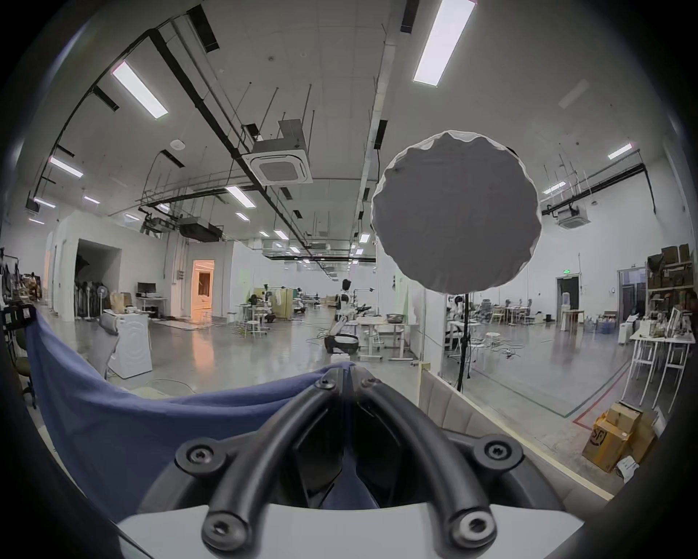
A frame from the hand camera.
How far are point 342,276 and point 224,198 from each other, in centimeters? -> Roughly 563cm.
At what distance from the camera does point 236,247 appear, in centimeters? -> About 667cm from the camera.
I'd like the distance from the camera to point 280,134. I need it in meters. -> 4.36m.
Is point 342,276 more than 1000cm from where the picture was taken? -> no
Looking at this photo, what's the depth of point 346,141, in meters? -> The depth is 4.75m.
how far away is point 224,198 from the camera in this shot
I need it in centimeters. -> Roughly 669cm from the viewpoint.
